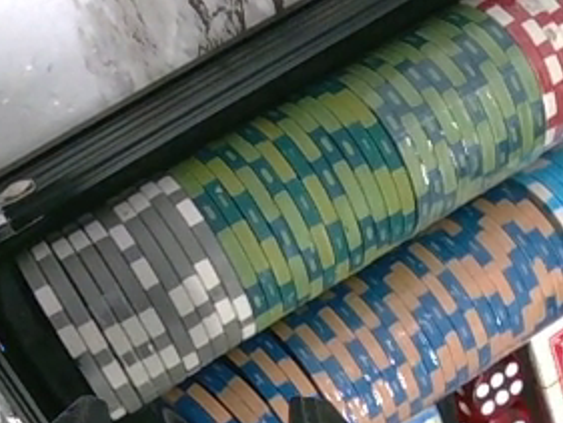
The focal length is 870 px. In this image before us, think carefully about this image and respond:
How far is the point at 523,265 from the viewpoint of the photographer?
0.651 ft

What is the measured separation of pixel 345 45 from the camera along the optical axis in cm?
18.8

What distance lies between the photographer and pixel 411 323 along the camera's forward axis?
0.191 m

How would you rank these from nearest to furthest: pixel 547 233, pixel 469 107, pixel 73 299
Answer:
pixel 73 299
pixel 469 107
pixel 547 233

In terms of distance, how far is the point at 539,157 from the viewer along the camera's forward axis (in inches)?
7.71

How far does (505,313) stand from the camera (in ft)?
0.648

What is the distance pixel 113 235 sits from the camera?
0.164 meters

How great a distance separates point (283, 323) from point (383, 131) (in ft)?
0.158

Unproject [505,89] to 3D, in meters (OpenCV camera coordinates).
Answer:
(0.045, -0.024, 0.181)

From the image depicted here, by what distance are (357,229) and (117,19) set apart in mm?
70

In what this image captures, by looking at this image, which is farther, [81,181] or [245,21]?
[245,21]

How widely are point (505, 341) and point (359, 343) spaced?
0.123ft

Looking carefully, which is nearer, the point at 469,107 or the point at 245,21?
the point at 469,107

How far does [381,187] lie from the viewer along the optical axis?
17.4cm

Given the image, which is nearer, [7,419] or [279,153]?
[279,153]

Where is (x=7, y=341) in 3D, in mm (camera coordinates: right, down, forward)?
(-52, 25, 162)

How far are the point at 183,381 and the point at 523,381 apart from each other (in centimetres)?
10.4

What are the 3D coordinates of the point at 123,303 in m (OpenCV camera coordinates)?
(-0.029, 0.017, 0.159)

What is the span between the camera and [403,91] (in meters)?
0.178

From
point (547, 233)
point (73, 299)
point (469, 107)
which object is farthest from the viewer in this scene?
point (547, 233)

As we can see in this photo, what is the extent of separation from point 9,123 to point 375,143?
78mm

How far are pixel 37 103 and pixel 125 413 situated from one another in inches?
2.73

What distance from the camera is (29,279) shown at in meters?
0.159
